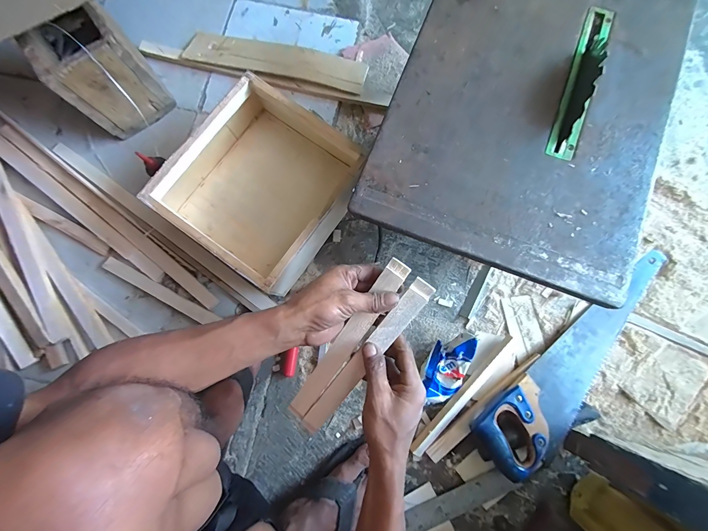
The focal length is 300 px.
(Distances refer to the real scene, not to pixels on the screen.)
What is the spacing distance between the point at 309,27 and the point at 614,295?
0.766 meters

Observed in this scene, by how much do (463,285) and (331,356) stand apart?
31.7 centimetres

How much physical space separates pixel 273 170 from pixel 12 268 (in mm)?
498

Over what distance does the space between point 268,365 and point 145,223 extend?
0.363m

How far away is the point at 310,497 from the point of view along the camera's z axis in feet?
1.603

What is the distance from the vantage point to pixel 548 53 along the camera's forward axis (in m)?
0.394

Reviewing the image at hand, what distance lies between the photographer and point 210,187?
0.581 meters

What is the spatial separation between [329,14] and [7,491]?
33.83 inches

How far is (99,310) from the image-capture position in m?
0.567

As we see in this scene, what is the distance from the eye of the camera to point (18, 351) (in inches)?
20.99

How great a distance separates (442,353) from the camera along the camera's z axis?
20.99 inches

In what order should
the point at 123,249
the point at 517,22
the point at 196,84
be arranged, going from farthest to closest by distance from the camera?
the point at 196,84
the point at 123,249
the point at 517,22

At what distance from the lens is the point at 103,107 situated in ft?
1.796

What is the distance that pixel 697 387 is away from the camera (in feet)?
1.741

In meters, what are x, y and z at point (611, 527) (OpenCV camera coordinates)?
(0.371, 0.379, 0.436)

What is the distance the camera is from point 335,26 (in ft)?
2.209

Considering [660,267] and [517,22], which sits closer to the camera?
[517,22]

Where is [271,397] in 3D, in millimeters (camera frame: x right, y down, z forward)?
(-153, 244, 561)

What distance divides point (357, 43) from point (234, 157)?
37.8cm

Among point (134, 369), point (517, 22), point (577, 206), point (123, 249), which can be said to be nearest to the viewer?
point (134, 369)

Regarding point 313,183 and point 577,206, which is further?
point 313,183

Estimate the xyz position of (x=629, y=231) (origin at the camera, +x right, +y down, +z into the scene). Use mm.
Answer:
(317, -39, 348)

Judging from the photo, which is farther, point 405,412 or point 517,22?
point 517,22
